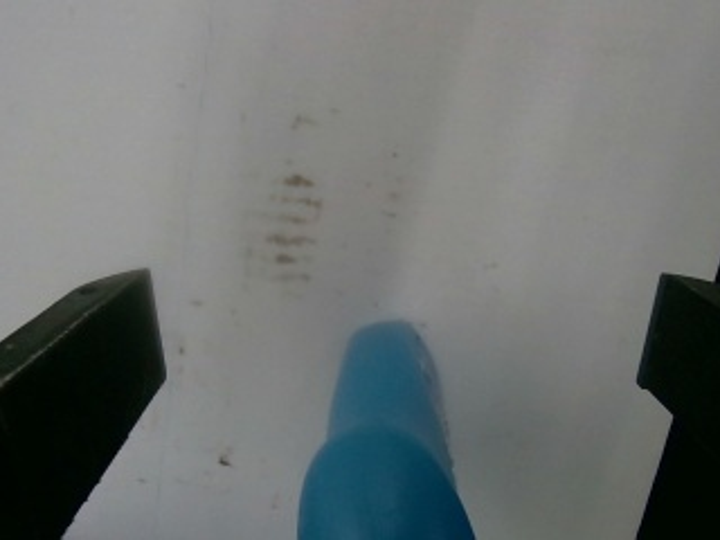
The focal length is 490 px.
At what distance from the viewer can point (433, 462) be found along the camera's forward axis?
0.467 feet

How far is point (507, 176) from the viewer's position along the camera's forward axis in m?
0.271

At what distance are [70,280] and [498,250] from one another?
25.6 centimetres

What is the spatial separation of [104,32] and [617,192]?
300 millimetres

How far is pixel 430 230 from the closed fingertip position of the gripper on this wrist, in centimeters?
16.9

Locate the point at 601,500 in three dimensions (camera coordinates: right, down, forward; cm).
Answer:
(14.5, 13.8, 29.3)

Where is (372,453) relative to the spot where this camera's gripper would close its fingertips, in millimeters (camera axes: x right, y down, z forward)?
(-4, 45, 26)

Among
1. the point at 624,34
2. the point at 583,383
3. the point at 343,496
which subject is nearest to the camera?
the point at 343,496

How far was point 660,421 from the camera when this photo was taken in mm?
284

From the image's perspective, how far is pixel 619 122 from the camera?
264mm

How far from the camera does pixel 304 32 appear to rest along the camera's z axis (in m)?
0.266

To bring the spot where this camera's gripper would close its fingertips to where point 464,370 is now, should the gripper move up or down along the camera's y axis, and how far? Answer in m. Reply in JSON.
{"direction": "down", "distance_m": 0.051}

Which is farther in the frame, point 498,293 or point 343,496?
point 498,293

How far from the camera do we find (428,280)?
281mm

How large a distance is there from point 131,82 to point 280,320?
16.1cm

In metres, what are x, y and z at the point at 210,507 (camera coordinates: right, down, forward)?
(-0.096, 0.153, 0.310)

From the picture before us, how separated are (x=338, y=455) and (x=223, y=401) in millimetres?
178

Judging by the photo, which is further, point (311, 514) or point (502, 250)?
point (502, 250)

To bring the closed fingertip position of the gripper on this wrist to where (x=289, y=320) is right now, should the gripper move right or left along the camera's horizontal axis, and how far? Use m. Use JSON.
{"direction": "left", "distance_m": 0.050}

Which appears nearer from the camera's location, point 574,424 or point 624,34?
point 624,34

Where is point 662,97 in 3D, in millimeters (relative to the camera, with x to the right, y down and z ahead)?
(161, -92, 261)

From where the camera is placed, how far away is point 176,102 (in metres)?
0.275

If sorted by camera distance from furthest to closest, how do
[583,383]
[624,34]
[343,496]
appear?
1. [583,383]
2. [624,34]
3. [343,496]

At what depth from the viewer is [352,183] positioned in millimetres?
276

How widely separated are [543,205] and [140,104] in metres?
0.235

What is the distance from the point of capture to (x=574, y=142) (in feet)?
0.874
